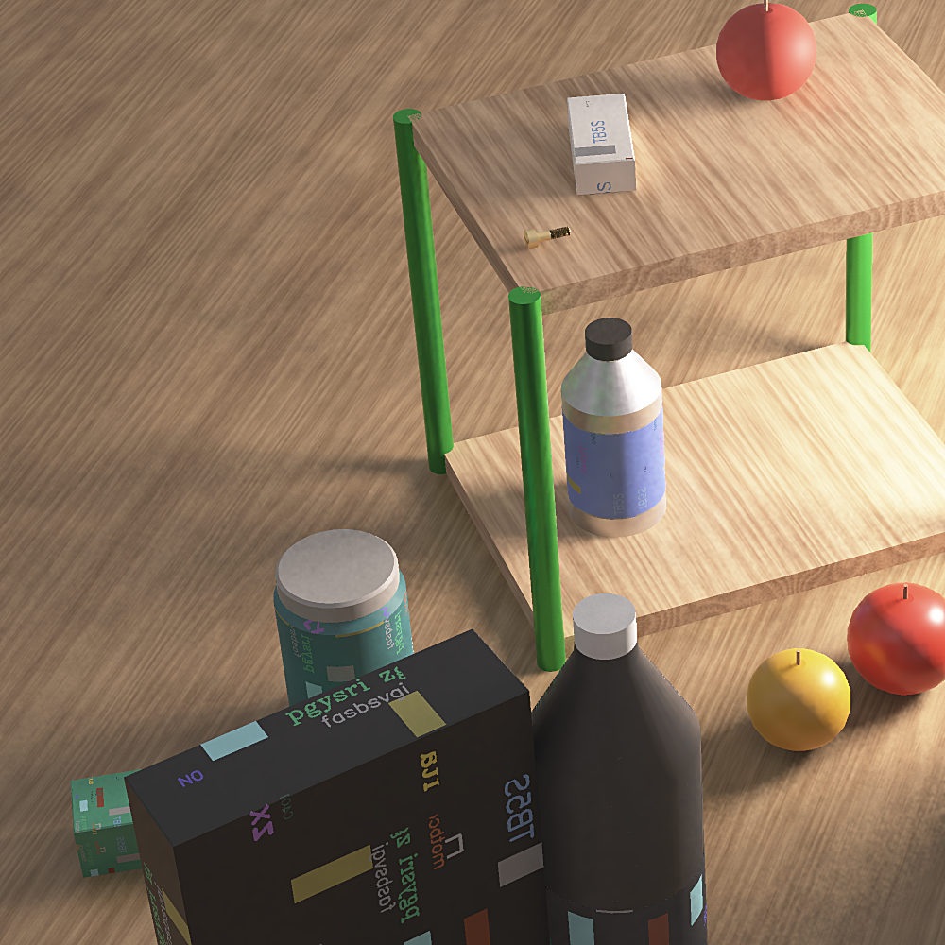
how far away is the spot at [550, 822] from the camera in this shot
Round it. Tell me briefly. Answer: 5 feet or so.
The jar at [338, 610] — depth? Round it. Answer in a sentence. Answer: Its depth is about 5 feet.
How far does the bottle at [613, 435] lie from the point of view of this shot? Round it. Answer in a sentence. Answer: The bottle at [613, 435] sits about 6 feet away.
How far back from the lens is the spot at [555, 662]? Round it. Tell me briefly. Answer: Roughly 6 feet.
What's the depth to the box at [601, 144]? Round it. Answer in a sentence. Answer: The box at [601, 144] sits about 6 feet away.
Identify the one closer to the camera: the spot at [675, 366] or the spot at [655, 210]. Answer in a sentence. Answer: The spot at [655, 210] is nearer the lens.
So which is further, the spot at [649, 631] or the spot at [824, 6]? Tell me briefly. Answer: The spot at [824, 6], by depth.
